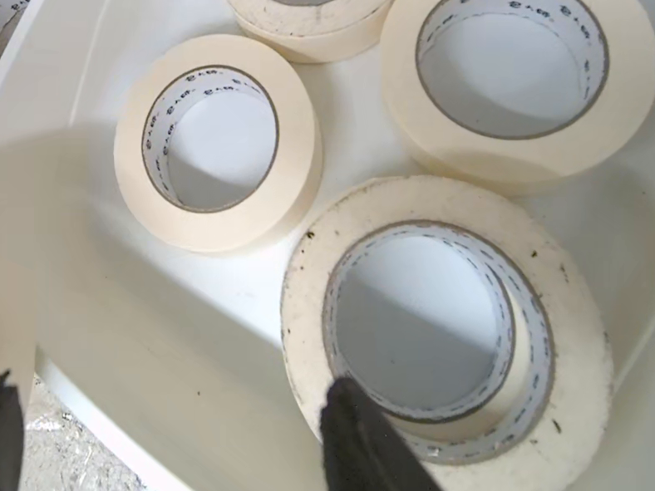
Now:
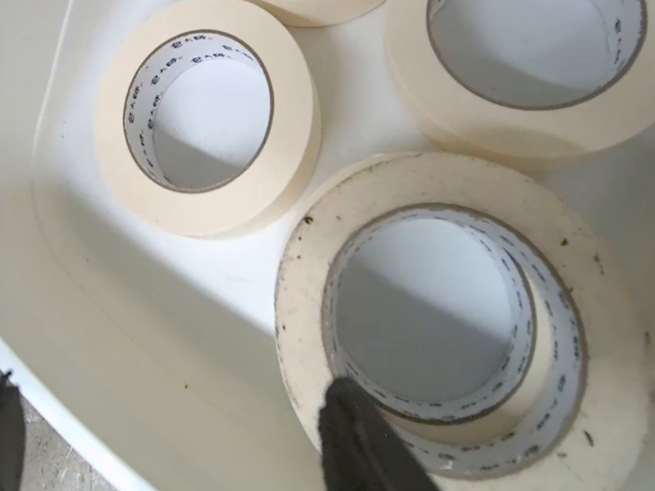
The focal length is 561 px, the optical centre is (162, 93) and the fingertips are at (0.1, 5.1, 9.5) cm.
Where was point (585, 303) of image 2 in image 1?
[552, 307]
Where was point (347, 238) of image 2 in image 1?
[345, 250]
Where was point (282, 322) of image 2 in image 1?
[287, 326]
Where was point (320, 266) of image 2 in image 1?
[321, 276]
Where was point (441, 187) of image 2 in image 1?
[427, 206]
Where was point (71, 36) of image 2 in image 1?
[94, 68]
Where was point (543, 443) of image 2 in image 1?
[518, 432]
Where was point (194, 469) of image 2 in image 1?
[208, 463]
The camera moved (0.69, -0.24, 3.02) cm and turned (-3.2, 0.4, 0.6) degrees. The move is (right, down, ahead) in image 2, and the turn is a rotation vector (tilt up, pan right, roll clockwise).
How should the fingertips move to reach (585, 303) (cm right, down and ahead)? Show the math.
Match in image 1: (552, 307)
Lens distortion: small
Corrected for the turn = (552, 307) rotated by (3.2, -0.4, -0.6) degrees = (541, 267)
Parallax in x = 541 − 585 = -44 px
Pixels from centre = 541 − 162 = 379 px
Depth = (focal length × move right − pixels from centre × move ahead) ÷ parallax = (561 × 0.69 − 379 × 3.02) ÷ (-44) = (387.09 − 1144.58) ÷ (-44) = -757.49 ÷ (-44) = 17.2 cm
Right of the camera ≈ 13.0 cm
Down from the camera ≈ 6.0 cm
From the fingertips = (right, down, depth) − fingertips = (13.0, 6.0, 17.2) − (0.1, 5.1, 9.5) = (12.9, 0.9, 7.7) cm
Is that point where the fingertips would close? no
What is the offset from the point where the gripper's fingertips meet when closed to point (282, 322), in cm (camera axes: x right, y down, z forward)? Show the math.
Match in image 1: (287, 326)
Lens distortion: small
Corrected for the turn = (287, 326) rotated by (3.2, -0.4, -0.6) degrees = (283, 288)
Parallax in y = 288 − 322 = -34 px
Pixels from centre = 288 − 93 = 195 px
Depth = (focal length × move down − pixels from centre × move ahead) ÷ parallax = (561 × (-0.24) − 195 × 3.02) ÷ (-34) = (-134.64 − 588.9) ÷ (-34) = -723.54 ÷ (-34) = 21.3 cm
Right of the camera ≈ 4.5 cm
Down from the camera ≈ 8.1 cm
From the fingertips = (right, down, depth) − fingertips = (4.5, 8.1, 21.3) − (0.1, 5.1, 9.5) = (4.4, 3.0, 11.8) cm
Is that point where the fingertips would close? no
